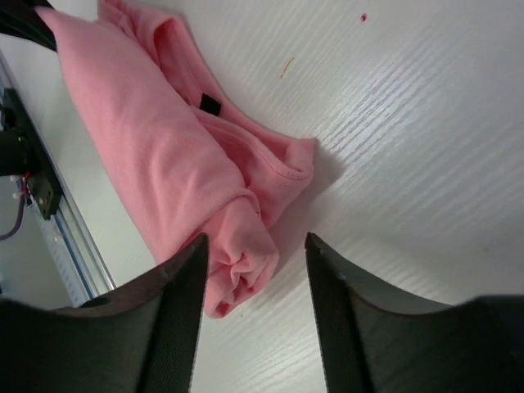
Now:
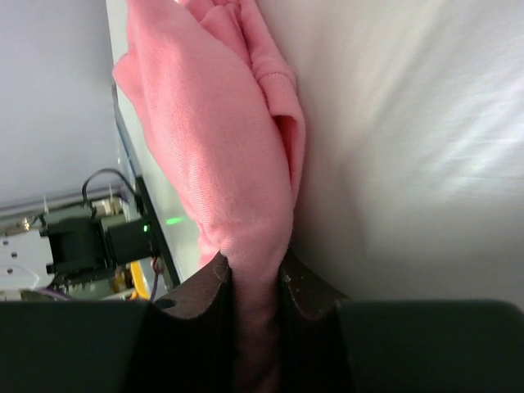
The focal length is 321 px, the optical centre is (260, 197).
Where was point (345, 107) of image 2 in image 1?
out of view
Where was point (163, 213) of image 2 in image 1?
[49, 118]
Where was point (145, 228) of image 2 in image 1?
[19, 138]
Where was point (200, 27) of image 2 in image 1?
out of view
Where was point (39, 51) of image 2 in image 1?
out of view
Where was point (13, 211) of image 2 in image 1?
out of view
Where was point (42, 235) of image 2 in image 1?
out of view
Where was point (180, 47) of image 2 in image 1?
out of view
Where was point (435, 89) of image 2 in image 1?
out of view
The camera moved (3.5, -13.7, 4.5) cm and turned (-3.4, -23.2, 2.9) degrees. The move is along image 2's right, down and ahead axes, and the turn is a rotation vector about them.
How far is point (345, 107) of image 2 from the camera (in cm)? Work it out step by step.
Same point in image 1: out of view, so can't triangulate
Estimated depth ~ 9.8 cm
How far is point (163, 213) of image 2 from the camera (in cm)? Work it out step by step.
Same point in image 1: (49, 118)
Lens distortion: small
Without the rotation = (49, 118) rotated by (3.4, 23.2, -2.9) degrees = (198, 118)
Disparity in y = 118 - 213 = -95 px
Pixels from centre = 118 - 197 = -79 px
Depth = (focal length * move down - pixels from centre * move ahead) / disparity = (321 * (-13.7) - (-79) * 4.5) / (-95) = (-4397.7 - (-355.5)) / (-95) = -4042.2 / (-95) = 42.5 cm
